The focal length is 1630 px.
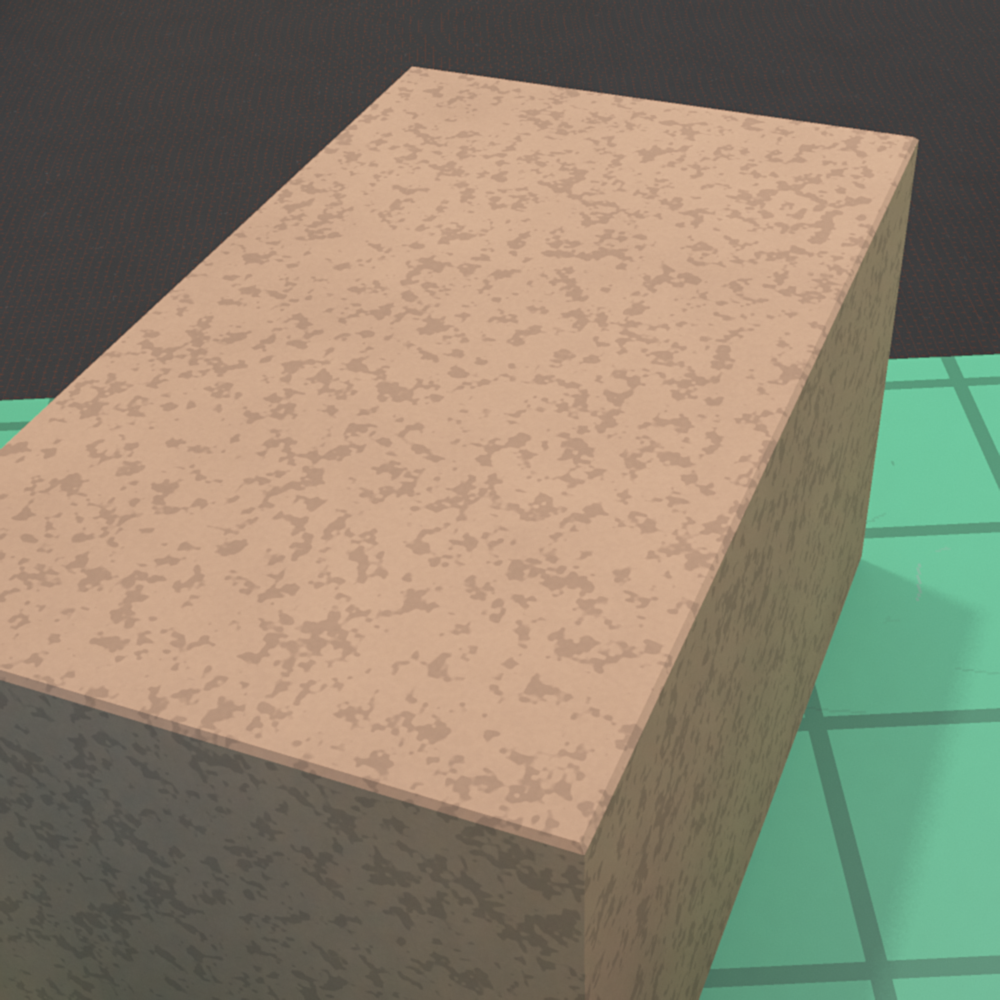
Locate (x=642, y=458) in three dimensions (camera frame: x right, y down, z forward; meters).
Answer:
(0.019, -0.006, 0.220)

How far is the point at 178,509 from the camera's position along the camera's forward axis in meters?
0.21

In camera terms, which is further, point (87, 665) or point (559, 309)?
point (559, 309)

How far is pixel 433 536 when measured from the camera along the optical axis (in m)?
0.21

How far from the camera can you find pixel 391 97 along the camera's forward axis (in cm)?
31.3

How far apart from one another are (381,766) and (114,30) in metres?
2.36

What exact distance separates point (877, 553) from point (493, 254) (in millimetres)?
134

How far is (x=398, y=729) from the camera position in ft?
0.60

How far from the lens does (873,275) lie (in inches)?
10.88

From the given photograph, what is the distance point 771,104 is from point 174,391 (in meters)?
1.97

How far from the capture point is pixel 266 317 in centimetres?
25.2

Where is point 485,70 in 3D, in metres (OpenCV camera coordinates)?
(-0.020, -0.583, 2.210)

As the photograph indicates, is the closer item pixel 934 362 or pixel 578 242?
pixel 578 242

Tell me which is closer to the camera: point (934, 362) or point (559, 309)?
point (559, 309)

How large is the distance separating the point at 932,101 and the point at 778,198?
193.6 centimetres

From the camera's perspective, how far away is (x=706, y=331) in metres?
0.24

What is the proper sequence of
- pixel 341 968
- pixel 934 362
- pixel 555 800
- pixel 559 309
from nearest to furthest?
pixel 555 800 → pixel 341 968 → pixel 559 309 → pixel 934 362

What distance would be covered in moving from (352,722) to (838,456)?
13.1cm

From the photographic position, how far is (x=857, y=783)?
11.98 inches

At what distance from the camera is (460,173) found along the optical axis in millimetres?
287

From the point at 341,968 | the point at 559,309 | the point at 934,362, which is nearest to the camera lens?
the point at 341,968

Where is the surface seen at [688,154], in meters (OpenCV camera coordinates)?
(0.034, -0.062, 0.290)

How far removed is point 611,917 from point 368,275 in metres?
0.12
